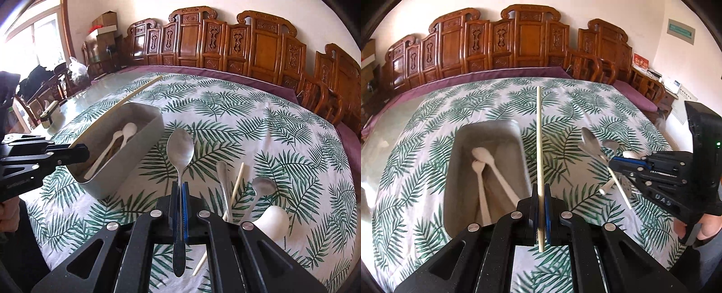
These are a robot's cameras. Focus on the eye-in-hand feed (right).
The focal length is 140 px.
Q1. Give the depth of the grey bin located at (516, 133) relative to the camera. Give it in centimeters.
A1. 26.1

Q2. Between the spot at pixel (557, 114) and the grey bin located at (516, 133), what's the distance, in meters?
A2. 0.163

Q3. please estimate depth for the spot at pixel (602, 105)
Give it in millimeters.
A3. 459

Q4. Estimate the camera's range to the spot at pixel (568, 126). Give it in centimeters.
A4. 34.8

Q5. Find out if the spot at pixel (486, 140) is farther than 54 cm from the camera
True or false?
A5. False

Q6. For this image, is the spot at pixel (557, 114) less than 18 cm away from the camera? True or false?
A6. False

